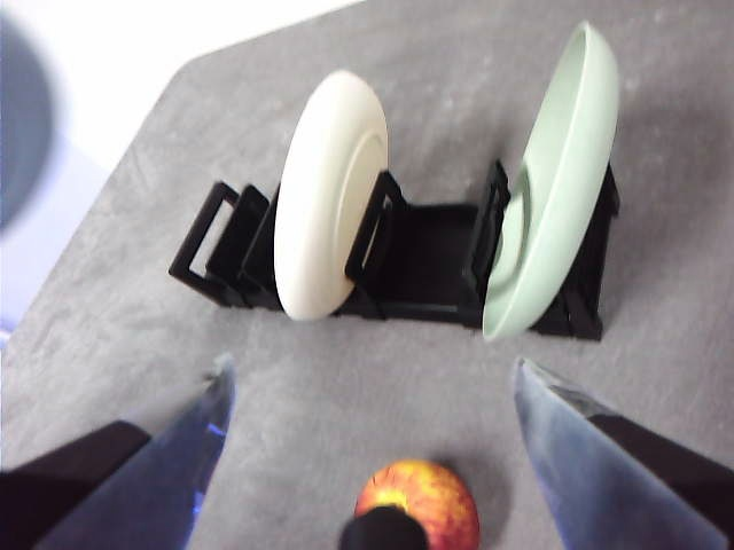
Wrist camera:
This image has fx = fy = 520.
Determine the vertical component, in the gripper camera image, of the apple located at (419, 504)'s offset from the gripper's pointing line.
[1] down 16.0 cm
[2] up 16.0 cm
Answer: [1]
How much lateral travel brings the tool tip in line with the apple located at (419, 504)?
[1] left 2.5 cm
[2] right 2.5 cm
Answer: [2]
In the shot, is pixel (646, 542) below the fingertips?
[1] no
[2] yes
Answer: [2]
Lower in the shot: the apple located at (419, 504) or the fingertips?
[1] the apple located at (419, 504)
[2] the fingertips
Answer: [1]
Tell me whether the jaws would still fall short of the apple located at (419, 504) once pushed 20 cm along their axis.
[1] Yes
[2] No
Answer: [2]
